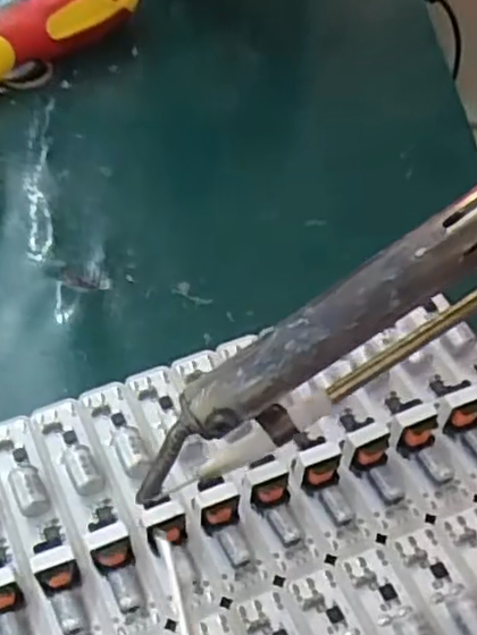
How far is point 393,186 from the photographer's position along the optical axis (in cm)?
29.0

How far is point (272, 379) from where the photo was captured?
0.152 metres

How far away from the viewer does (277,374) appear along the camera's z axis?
15.2cm

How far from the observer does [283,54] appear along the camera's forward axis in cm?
37.2

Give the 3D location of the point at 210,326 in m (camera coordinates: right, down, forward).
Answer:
(-0.009, 0.003, 0.243)

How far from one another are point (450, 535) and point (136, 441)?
0.287 feet

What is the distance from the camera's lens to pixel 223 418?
0.505ft

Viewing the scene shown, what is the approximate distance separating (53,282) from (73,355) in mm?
31

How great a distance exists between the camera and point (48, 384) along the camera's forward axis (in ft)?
0.736

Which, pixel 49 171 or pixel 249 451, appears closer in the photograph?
pixel 249 451

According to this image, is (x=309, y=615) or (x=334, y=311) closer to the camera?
(x=334, y=311)

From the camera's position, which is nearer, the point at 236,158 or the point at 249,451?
the point at 249,451

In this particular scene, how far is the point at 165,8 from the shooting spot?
36.9 centimetres

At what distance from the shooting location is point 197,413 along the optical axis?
0.154 m

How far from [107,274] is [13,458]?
77 mm

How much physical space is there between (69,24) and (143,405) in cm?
18.1

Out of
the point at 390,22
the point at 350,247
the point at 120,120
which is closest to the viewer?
the point at 350,247

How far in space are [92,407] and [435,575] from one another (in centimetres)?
10.6

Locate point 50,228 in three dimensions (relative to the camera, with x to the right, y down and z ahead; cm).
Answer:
(-6.7, -3.2, 26.8)

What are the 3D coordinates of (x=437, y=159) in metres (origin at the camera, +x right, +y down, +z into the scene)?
(0.071, -0.056, 0.291)

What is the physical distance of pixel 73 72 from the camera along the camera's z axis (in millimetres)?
327

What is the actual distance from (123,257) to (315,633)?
0.141 metres

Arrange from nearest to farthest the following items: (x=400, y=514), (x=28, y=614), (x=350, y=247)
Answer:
(x=28, y=614)
(x=400, y=514)
(x=350, y=247)
